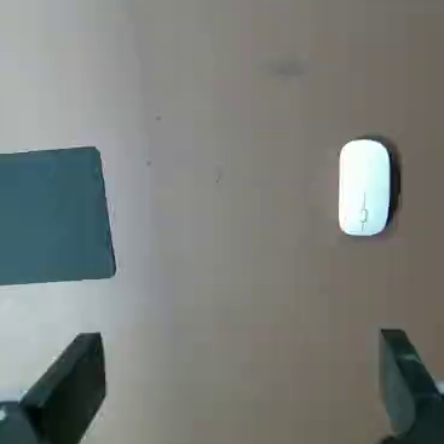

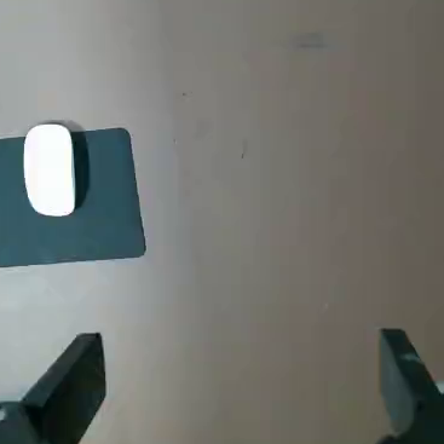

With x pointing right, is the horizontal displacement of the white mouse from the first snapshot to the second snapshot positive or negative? negative
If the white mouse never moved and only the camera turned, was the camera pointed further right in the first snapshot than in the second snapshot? no
